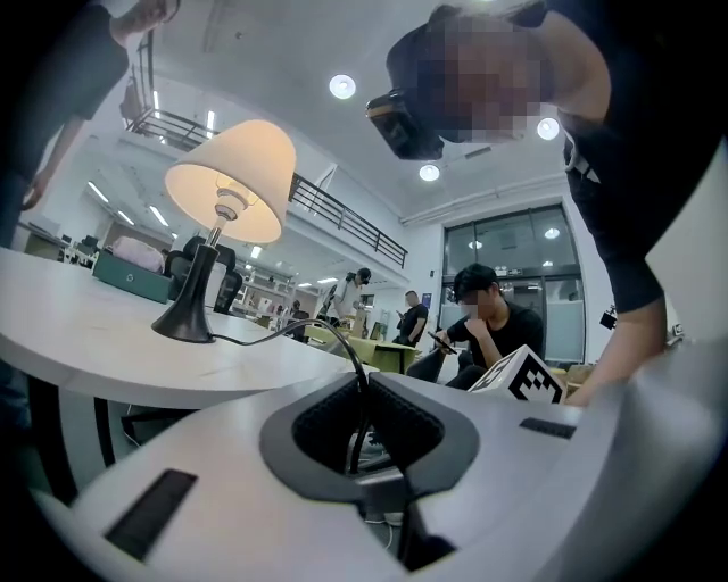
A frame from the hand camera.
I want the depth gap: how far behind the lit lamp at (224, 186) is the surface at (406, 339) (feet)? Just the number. 7.7
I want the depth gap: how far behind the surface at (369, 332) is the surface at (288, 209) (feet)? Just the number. 3.9
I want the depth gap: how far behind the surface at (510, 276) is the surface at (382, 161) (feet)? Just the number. 2.2
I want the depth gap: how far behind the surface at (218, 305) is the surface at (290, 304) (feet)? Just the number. 7.0
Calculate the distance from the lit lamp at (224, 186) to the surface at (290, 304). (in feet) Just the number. 10.1
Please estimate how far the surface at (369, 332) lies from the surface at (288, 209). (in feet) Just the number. 9.0
